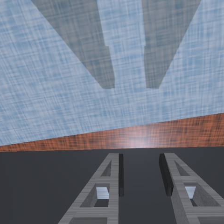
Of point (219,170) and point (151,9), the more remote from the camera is point (219,170).
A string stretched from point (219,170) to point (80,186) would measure 77 cm.
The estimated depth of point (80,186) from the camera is 104 cm.
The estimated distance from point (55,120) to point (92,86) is 3 cm.
